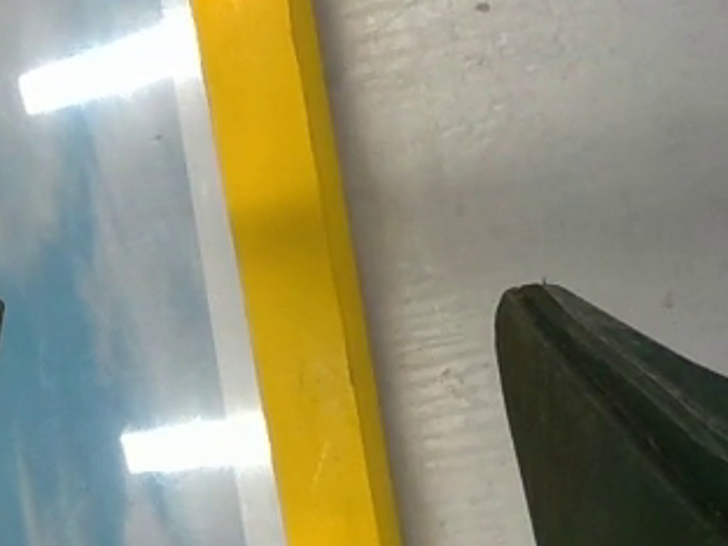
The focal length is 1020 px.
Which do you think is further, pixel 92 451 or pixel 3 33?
pixel 92 451

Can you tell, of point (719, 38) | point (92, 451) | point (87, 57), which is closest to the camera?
point (719, 38)

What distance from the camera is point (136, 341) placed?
0.23 metres

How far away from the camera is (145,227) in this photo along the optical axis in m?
0.23

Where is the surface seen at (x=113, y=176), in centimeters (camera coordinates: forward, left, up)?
(22.6, 5.8, 2.2)

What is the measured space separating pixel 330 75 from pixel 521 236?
2.06 inches

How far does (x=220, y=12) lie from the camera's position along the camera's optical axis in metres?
0.19

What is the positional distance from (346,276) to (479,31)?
57 millimetres

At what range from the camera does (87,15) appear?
0.22 metres

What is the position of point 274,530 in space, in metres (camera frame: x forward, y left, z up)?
(0.240, 0.021, -0.059)

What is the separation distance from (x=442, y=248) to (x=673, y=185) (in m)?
0.05

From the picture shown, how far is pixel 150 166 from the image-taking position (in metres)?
0.23

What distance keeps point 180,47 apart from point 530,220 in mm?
83

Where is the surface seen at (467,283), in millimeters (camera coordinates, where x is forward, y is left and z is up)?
(219, -21, -2)

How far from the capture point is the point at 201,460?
0.24 meters

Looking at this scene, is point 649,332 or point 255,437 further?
point 255,437

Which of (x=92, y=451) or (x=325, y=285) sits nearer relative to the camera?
(x=325, y=285)

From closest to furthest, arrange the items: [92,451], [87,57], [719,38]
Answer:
1. [719,38]
2. [87,57]
3. [92,451]

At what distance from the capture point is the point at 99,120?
0.734ft

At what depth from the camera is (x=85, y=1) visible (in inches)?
8.58

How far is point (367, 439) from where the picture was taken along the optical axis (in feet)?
0.69

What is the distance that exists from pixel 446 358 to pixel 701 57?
80mm

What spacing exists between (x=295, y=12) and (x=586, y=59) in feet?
0.19
